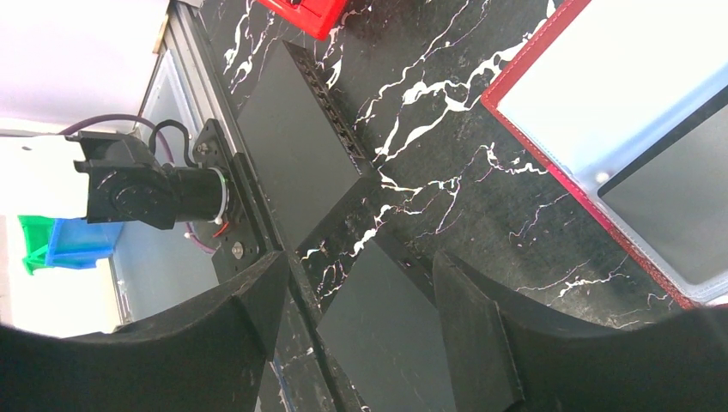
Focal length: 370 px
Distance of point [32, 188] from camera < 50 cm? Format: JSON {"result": true}
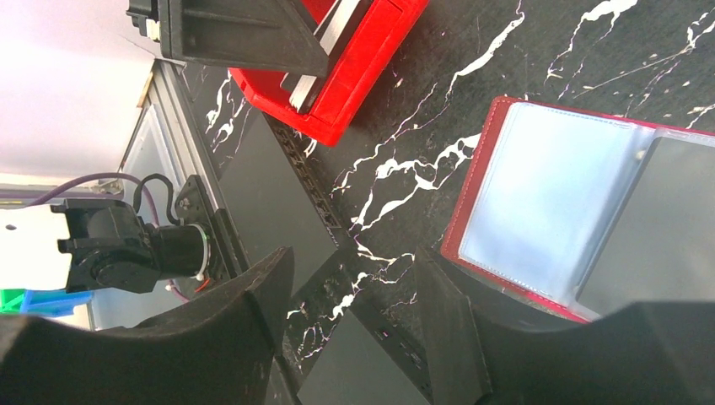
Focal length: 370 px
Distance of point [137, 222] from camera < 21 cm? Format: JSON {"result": false}
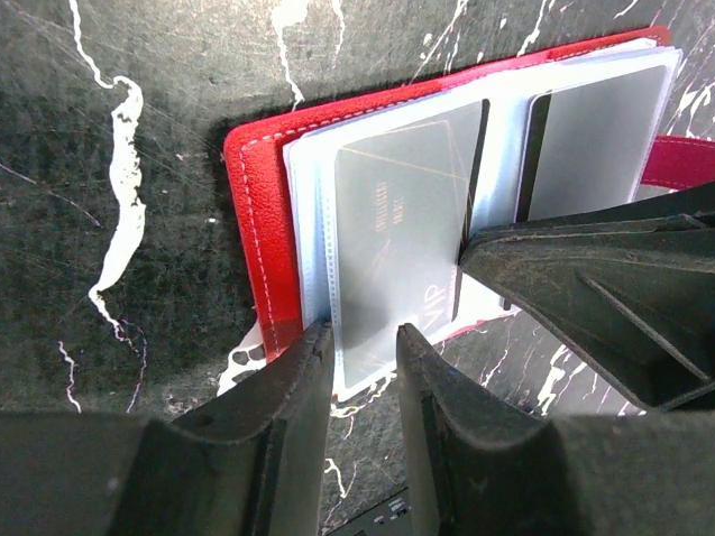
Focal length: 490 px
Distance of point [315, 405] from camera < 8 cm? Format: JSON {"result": false}
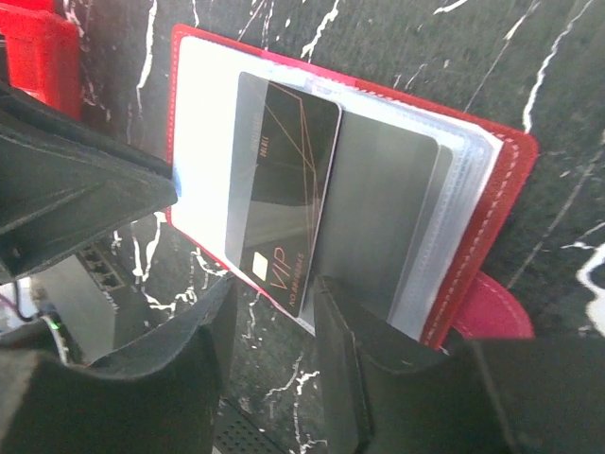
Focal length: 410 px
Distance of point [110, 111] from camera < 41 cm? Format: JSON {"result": true}
